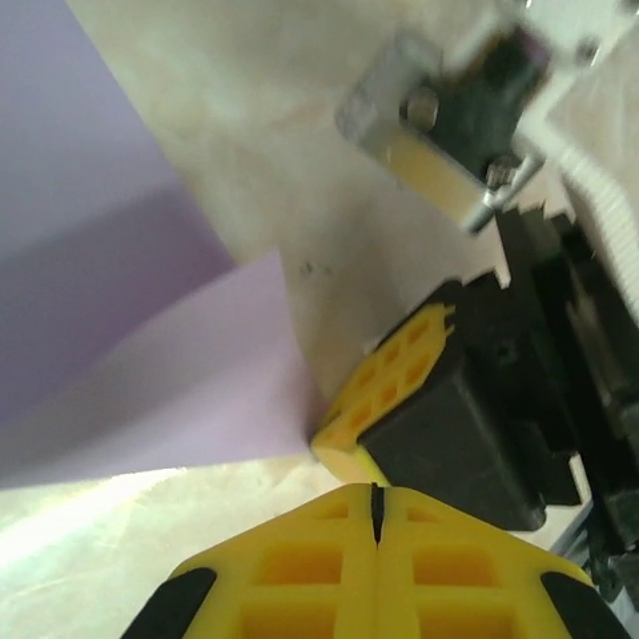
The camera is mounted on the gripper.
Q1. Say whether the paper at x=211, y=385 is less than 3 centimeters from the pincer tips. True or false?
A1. False

